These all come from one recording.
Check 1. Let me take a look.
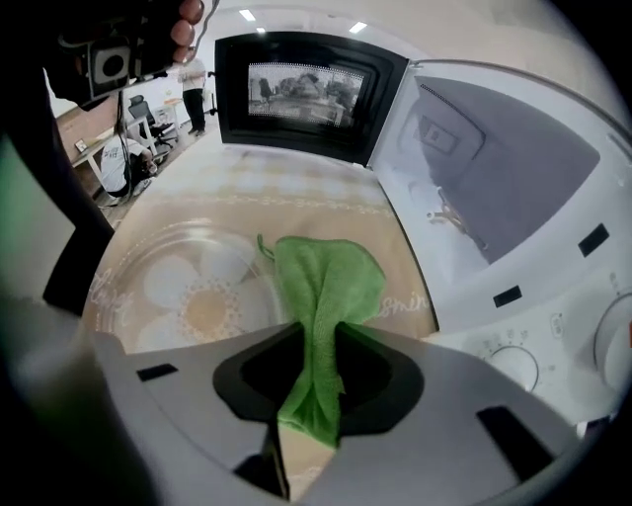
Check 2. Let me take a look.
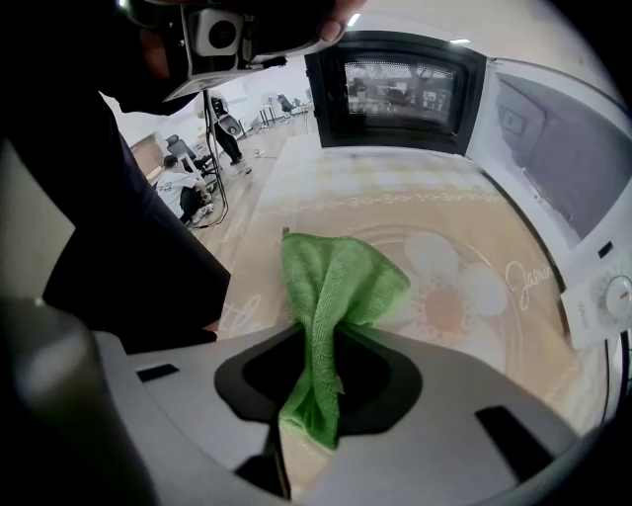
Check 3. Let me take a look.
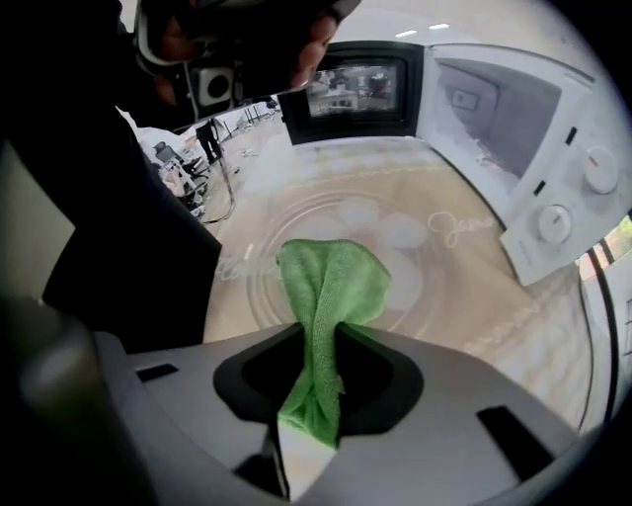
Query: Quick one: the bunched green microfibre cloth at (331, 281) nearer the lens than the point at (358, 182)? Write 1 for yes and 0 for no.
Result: 1
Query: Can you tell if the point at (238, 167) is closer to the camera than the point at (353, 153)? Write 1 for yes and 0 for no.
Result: 0
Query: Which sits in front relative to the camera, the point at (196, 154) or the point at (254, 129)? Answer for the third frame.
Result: the point at (196, 154)
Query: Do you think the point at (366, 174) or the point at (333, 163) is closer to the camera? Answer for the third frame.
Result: the point at (366, 174)
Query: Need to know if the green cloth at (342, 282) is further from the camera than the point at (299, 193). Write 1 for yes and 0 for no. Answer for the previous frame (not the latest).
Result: 0
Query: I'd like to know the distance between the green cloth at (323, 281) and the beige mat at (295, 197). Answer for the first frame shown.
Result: 15.6 centimetres
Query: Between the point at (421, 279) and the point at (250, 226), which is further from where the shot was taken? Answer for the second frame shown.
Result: the point at (250, 226)
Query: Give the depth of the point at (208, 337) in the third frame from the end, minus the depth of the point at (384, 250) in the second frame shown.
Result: -4.8 centimetres
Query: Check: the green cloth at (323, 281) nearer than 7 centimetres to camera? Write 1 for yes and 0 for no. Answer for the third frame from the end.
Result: 0
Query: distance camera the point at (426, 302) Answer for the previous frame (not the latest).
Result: 11.4 centimetres
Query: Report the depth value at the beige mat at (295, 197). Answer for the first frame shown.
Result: 22.1 centimetres
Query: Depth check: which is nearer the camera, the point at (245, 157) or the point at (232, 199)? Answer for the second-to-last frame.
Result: the point at (232, 199)
